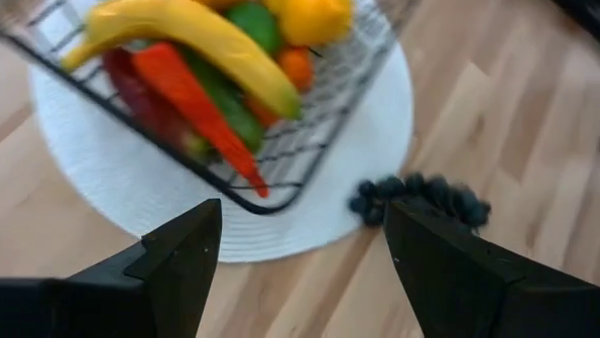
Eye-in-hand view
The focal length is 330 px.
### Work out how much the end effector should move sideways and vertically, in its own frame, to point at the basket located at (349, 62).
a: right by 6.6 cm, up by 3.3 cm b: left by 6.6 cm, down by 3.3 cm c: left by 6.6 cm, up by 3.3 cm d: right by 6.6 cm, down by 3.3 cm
a

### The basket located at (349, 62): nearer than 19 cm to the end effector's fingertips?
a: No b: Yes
a

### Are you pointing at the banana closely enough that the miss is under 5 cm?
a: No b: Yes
a

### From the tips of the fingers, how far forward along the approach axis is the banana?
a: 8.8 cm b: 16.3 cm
b

